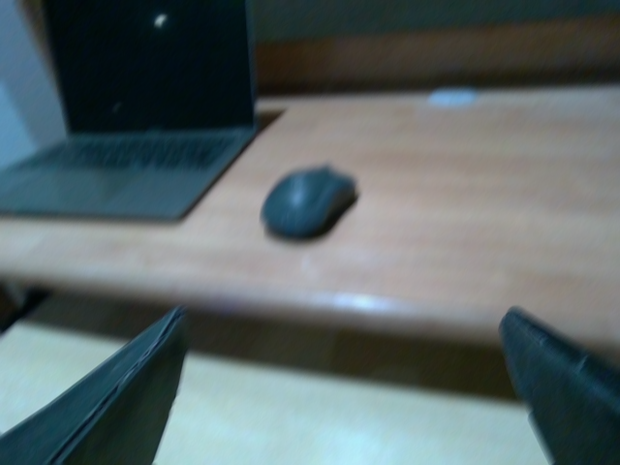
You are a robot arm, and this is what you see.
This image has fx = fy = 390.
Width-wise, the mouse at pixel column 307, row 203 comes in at 7.5 centimeters.
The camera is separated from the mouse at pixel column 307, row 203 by 29.3 centimeters.
